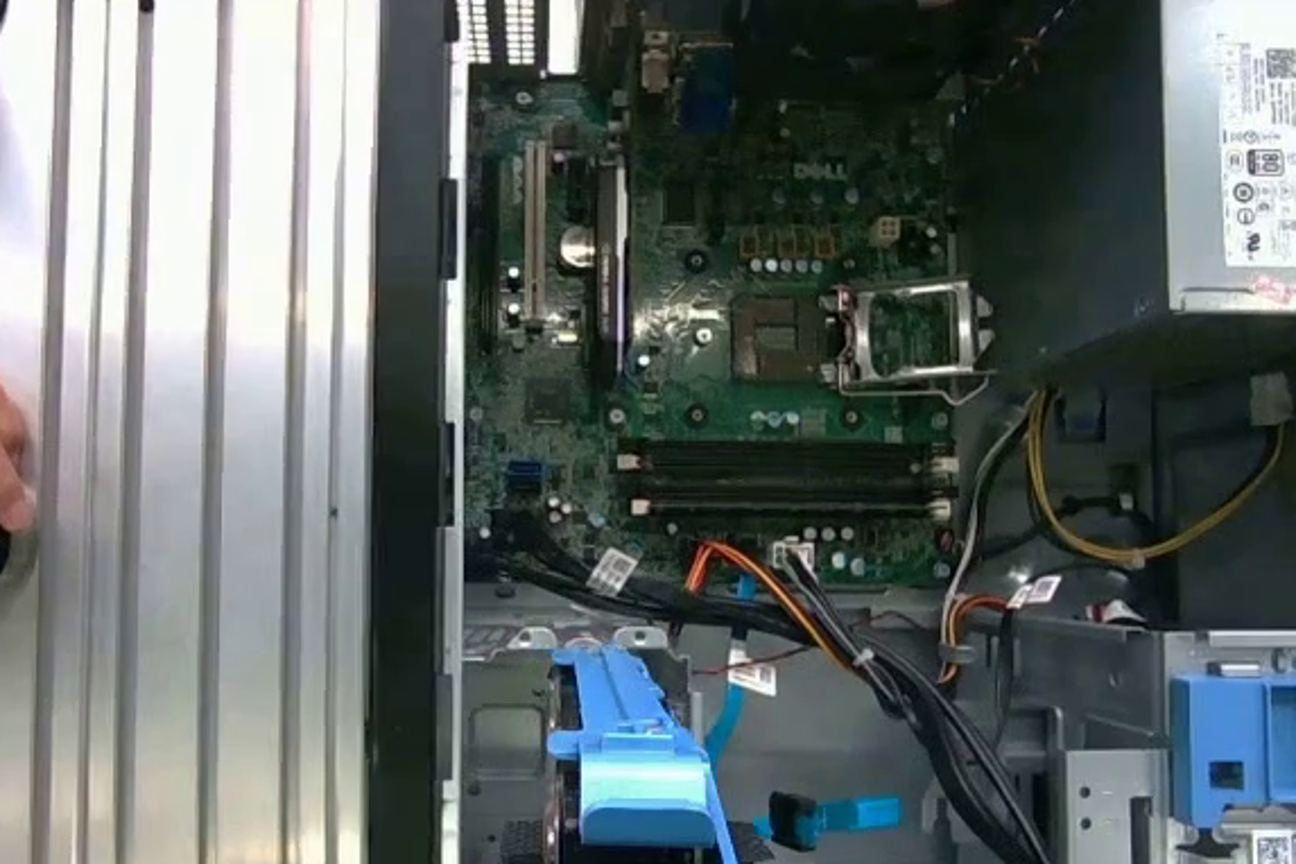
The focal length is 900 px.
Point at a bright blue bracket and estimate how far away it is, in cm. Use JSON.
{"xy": [1233, 724], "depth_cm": 27.4}
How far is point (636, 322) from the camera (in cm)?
43.0
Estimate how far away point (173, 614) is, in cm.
43.6
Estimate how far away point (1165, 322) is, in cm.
30.5
